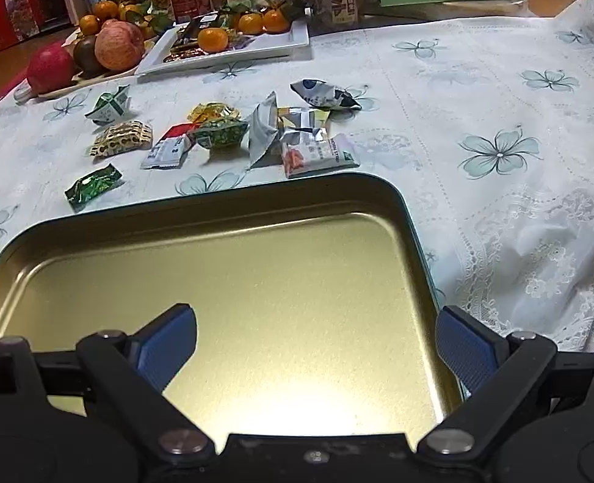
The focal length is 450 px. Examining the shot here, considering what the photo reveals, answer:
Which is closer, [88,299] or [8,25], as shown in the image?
[88,299]

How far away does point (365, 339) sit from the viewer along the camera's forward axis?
0.822 feet

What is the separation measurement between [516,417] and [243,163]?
365mm

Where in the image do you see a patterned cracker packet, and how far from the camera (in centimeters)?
(122, 137), 44.8 centimeters

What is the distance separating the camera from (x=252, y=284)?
11.55 inches

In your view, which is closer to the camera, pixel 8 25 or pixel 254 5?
pixel 254 5

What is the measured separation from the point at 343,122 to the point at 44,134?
39.9 centimetres

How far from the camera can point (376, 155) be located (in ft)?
1.266

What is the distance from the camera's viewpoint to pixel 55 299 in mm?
309

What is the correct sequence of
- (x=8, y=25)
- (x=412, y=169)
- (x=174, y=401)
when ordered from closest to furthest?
(x=174, y=401) → (x=412, y=169) → (x=8, y=25)

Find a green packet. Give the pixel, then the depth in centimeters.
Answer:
(94, 185), 40.1 centimeters

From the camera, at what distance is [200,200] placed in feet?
1.052

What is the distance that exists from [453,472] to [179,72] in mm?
634

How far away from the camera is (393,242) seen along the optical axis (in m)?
0.297

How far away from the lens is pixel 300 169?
0.375 m

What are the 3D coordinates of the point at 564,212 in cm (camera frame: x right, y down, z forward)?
(19.6, -1.8, 29.3)

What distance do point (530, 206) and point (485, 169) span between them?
59 millimetres

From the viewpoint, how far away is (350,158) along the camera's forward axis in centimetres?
37.8

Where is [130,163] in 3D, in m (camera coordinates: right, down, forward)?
(-0.171, -0.077, 0.438)

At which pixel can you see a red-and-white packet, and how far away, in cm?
(168, 148), 42.6 cm
